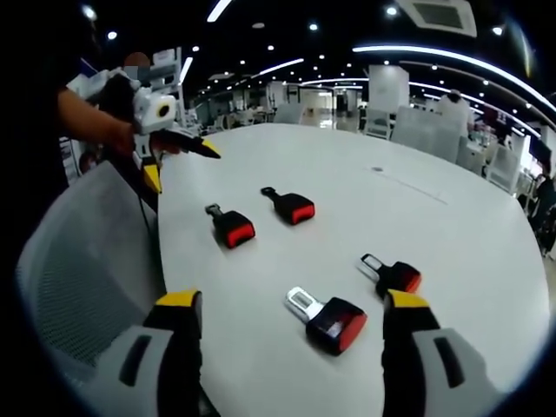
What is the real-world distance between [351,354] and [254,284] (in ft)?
0.460

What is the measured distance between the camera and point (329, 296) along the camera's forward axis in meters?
0.192

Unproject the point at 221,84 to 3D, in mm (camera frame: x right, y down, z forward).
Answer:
(-2139, -4407, 4908)

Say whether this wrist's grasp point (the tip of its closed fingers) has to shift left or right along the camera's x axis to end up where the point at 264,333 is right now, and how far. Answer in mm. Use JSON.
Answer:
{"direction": "left", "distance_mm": 24}

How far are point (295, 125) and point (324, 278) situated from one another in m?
1.475

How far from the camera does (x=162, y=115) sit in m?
0.232

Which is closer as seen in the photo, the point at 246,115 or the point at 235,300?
the point at 235,300

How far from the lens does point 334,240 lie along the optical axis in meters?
0.273

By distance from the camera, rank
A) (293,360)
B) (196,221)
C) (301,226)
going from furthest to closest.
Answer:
(196,221), (301,226), (293,360)

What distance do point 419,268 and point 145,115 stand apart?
483 millimetres

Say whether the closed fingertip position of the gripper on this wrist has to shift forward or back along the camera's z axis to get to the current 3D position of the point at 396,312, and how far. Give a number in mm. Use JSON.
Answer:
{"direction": "back", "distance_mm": 53}

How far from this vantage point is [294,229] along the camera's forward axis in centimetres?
29.9

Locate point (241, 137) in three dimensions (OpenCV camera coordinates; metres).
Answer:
(-0.283, -0.493, 1.108)

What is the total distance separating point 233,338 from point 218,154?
29.9 cm

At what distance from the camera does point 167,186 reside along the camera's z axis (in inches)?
20.14

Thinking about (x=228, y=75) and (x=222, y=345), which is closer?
(x=222, y=345)

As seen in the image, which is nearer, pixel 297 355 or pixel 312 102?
pixel 297 355

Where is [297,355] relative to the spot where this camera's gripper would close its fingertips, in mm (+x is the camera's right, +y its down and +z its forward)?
(9, 74, 11)

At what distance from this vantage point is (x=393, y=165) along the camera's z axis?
55.8 cm

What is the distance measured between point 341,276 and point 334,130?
1193mm

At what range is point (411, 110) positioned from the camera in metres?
0.797

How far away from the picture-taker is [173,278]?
217 mm

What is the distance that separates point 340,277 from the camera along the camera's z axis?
21.3cm

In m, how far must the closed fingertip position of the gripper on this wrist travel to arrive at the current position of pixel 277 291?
0.084

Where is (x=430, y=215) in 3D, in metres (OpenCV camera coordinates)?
(0.315, 0.006, 0.304)

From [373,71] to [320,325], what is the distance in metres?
5.443

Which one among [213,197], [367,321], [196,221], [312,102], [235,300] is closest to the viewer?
[367,321]
